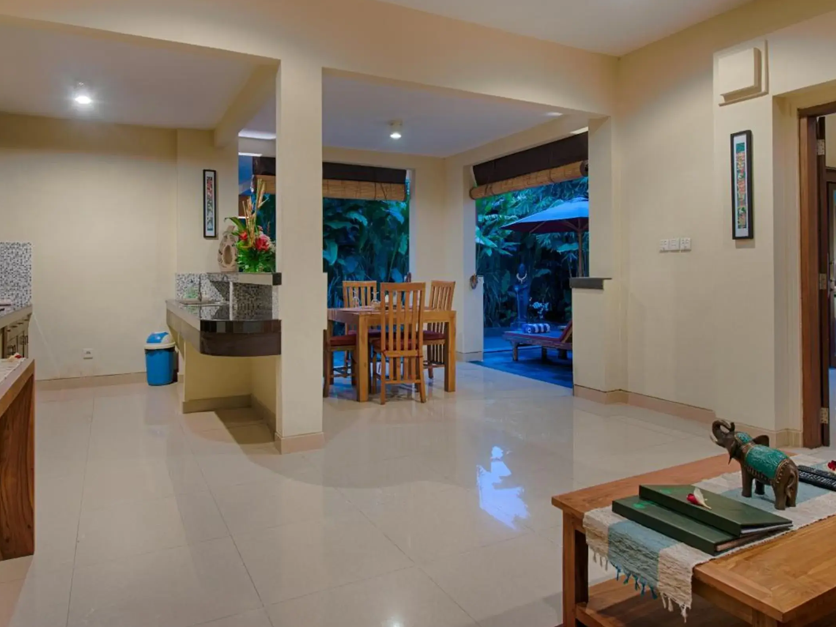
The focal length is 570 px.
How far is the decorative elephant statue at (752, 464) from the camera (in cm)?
160.4
